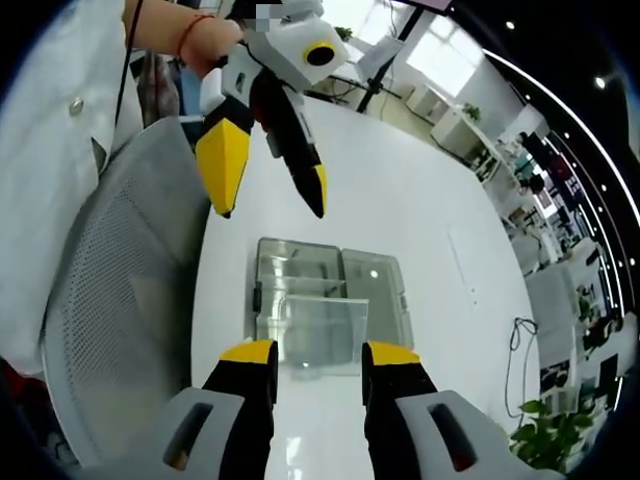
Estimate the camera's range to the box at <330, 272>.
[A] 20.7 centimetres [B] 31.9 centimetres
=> B
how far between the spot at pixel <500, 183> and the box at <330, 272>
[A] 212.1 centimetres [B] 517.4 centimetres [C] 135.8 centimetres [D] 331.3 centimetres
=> A
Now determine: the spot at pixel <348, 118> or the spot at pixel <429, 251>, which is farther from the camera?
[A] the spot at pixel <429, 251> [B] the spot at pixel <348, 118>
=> B
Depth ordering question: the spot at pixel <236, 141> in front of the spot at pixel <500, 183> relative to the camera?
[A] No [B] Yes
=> B
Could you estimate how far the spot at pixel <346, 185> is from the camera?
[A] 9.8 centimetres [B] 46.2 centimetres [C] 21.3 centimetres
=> B
